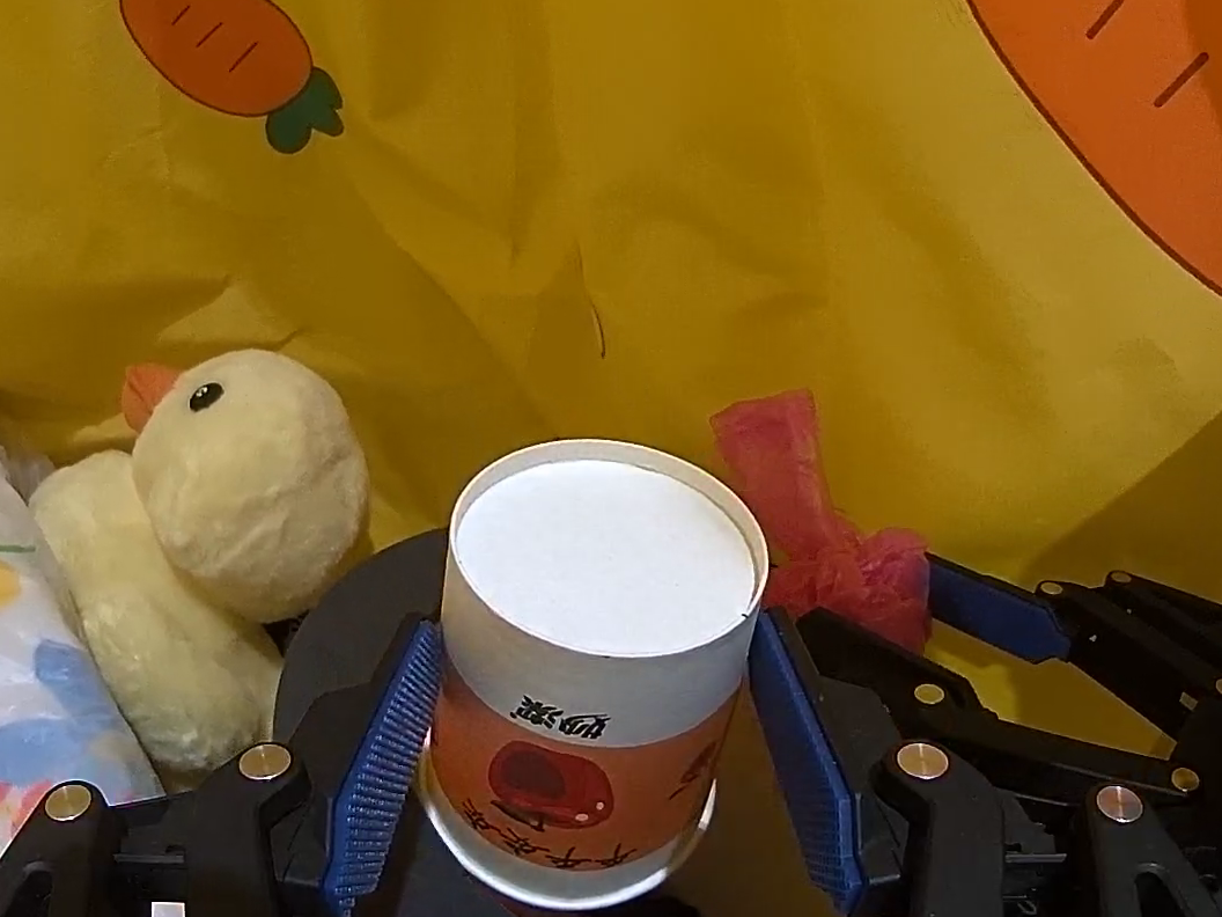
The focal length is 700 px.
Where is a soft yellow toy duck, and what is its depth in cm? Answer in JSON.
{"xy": [204, 534], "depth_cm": 28.2}
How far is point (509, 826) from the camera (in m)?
0.118
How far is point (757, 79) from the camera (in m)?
0.202
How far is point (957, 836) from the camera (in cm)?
6.2
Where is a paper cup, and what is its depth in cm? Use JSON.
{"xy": [603, 571], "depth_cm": 10.6}
